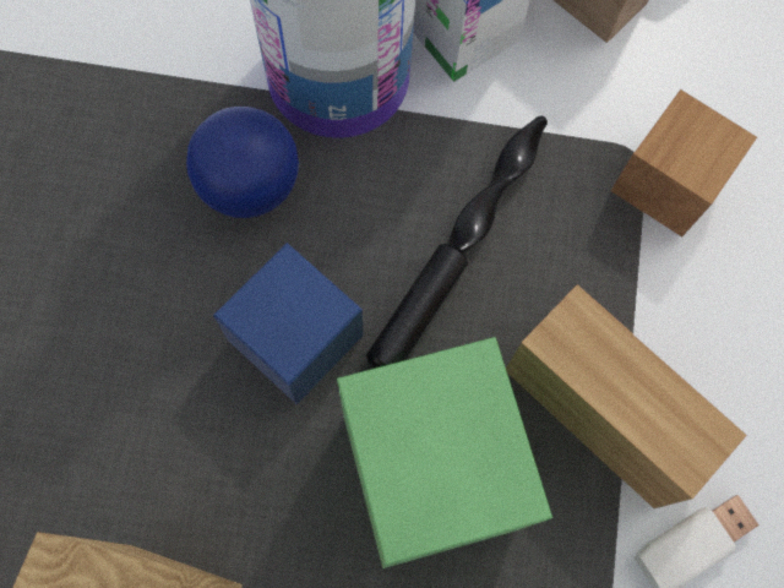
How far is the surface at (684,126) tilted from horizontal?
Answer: about 0°
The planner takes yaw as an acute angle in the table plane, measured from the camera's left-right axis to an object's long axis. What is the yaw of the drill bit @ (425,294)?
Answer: about 58°
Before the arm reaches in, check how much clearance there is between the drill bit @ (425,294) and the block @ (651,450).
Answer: about 0.031 m
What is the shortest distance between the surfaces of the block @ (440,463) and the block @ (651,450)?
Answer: about 0.013 m
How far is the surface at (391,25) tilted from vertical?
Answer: about 0°
